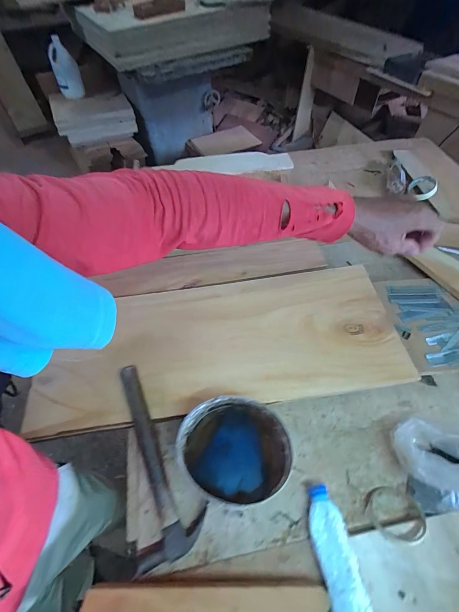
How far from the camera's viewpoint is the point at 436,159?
3.707 feet

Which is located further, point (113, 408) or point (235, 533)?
point (113, 408)

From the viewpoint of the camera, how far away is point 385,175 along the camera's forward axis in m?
1.127

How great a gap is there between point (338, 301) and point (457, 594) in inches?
20.69

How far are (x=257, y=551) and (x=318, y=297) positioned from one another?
0.521 m

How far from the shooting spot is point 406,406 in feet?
2.019

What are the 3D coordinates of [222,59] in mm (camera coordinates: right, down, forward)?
(-43, -1535, 1812)

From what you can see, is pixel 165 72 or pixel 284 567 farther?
pixel 165 72

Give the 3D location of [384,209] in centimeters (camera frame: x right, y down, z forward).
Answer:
(20.3, -12.7, 38.3)

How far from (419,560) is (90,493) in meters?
0.593

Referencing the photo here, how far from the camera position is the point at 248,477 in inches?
17.73

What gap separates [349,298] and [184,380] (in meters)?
0.437

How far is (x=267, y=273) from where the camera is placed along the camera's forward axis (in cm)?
76.7

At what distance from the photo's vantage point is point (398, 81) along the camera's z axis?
1794 mm

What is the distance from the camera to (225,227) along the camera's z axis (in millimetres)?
360

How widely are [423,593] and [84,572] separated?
3.198 feet

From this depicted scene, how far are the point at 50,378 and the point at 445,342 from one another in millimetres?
869

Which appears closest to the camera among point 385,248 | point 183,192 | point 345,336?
point 183,192

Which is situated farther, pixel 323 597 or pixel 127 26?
pixel 127 26

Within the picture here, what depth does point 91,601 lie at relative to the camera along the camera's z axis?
41.3 cm

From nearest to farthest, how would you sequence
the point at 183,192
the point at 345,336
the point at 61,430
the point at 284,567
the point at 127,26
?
the point at 183,192 < the point at 284,567 < the point at 61,430 < the point at 345,336 < the point at 127,26

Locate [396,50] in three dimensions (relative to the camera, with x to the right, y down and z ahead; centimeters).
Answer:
(101.2, -154.7, 176.1)

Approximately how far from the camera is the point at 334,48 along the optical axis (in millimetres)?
2114
